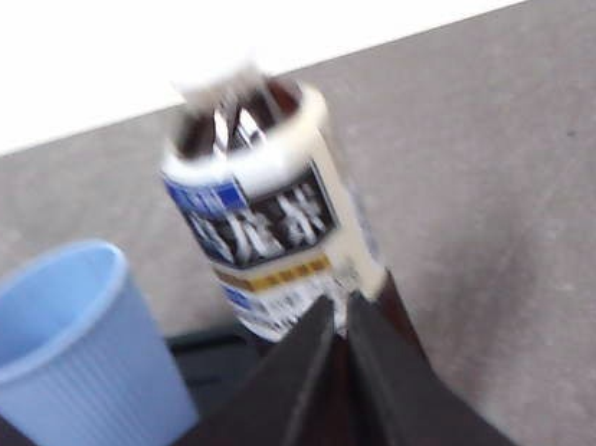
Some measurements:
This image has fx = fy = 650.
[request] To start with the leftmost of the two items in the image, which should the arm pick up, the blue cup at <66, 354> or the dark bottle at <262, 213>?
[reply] The blue cup
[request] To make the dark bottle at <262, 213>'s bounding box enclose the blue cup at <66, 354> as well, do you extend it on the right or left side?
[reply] Left
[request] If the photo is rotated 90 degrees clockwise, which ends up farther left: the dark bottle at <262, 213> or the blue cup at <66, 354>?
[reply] The blue cup
